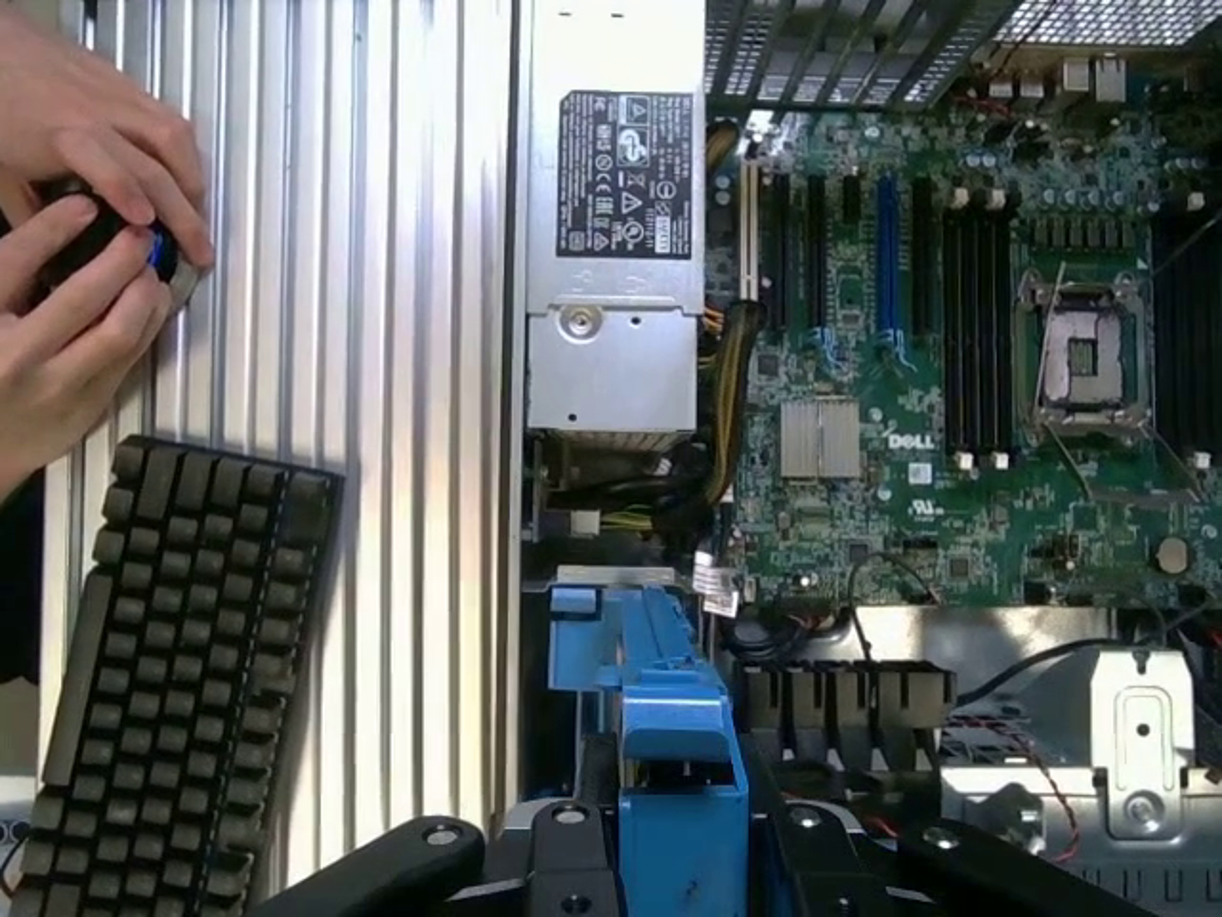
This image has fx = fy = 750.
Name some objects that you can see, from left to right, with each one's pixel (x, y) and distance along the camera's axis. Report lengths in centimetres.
- black keyboard: [201, 593]; 39.7 cm
- open metal computer case: [476, 262]; 44.6 cm
- green motherboard: [984, 362]; 42.2 cm

